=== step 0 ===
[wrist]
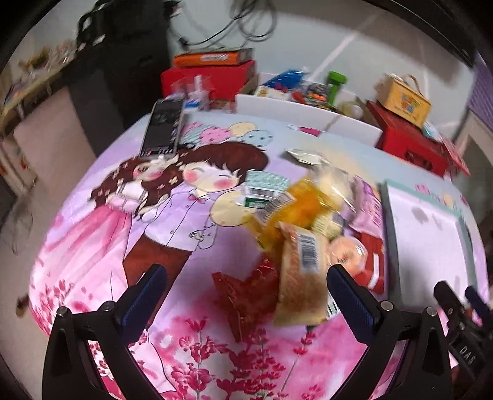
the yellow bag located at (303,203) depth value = 20 cm
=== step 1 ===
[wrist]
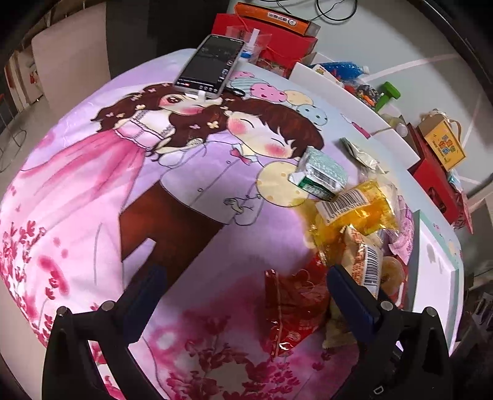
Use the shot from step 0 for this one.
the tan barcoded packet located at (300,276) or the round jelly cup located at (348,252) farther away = the round jelly cup
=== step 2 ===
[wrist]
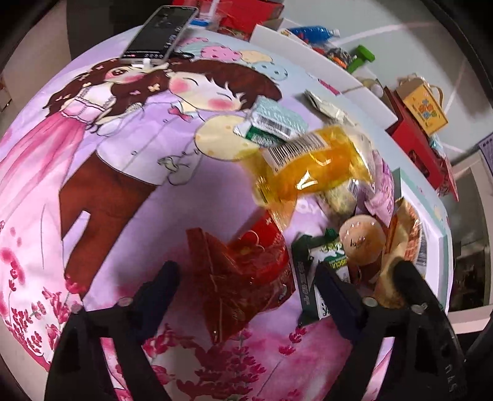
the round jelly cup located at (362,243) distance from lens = 15 cm
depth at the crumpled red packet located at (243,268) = 10 cm
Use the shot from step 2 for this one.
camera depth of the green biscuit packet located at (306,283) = 14 cm
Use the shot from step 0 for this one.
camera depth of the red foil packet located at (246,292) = 16 cm
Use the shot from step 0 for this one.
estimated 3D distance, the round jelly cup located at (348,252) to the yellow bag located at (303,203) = 8 cm
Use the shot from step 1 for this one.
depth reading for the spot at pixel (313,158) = 20 cm
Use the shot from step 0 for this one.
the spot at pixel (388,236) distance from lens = 24 cm
